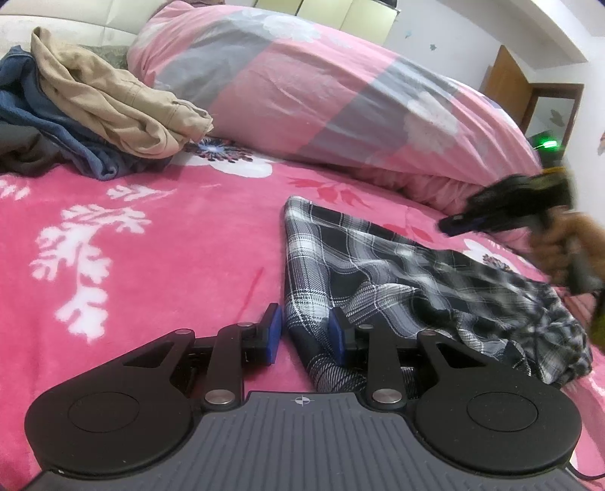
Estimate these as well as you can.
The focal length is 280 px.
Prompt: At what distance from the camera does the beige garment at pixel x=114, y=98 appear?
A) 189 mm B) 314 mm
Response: A) 189 mm

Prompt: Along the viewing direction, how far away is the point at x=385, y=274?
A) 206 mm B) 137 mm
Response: A) 206 mm

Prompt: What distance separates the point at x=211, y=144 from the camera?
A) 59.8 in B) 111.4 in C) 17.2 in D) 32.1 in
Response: C) 17.2 in

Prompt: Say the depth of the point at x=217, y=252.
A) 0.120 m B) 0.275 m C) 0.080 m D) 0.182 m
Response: D) 0.182 m

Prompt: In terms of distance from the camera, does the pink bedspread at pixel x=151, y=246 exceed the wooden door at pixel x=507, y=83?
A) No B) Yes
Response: A) No

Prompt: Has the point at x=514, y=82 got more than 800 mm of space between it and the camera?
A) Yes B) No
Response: A) Yes

